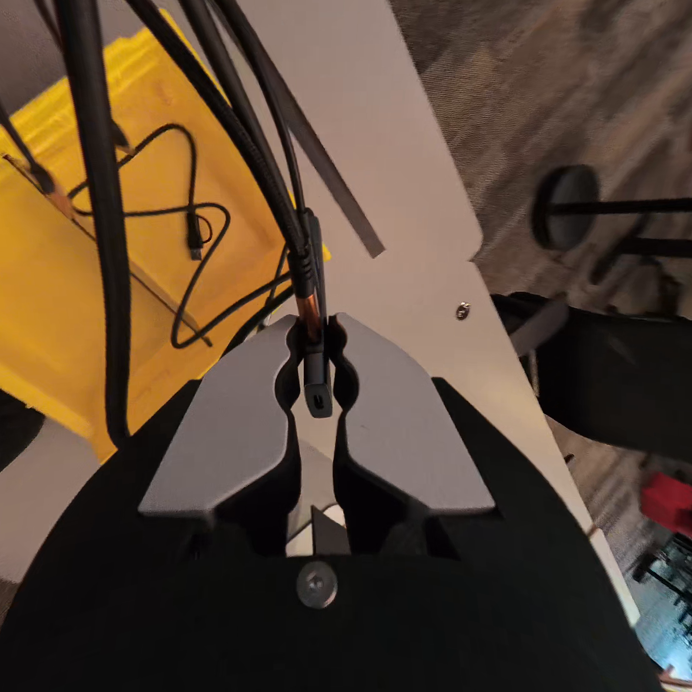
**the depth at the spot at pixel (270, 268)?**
39 centimetres

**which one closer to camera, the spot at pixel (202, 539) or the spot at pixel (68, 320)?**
the spot at pixel (202, 539)

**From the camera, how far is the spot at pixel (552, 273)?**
187 centimetres

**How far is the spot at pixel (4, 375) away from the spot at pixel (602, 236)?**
246 centimetres

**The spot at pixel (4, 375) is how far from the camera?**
28 centimetres

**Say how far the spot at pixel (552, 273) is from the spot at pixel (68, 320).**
206 centimetres

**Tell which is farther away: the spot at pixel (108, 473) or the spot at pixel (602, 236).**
the spot at pixel (602, 236)

